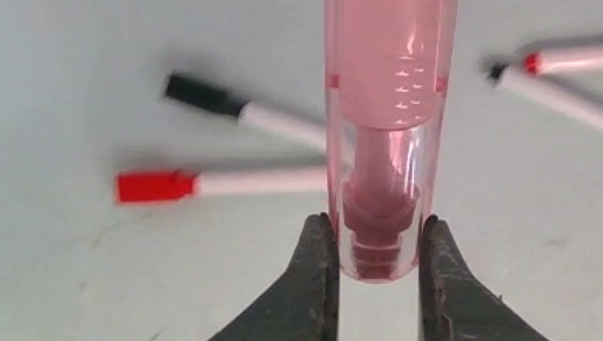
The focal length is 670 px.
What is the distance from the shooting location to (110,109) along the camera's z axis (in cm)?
29.8

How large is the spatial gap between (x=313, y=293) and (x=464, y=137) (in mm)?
182

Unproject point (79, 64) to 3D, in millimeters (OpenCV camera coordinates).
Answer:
(-93, -46, 300)

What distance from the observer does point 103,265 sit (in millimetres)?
300

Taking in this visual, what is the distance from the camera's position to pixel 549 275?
261mm

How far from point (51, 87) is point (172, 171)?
68 mm

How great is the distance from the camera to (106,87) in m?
0.298

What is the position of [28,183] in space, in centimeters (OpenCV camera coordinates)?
(-11.6, 0.5, 30.6)

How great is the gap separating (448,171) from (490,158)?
0.018 metres

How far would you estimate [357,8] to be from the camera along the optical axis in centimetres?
11.4

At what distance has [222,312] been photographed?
289 millimetres

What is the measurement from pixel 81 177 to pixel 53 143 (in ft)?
0.063

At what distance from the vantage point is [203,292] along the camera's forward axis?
29.1 centimetres

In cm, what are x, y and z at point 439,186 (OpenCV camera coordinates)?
(5.7, 0.7, 26.9)

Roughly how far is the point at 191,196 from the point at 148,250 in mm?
33

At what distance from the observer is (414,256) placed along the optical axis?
0.123 meters

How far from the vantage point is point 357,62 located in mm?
117

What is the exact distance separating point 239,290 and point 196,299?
0.019 meters

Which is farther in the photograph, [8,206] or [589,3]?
[8,206]
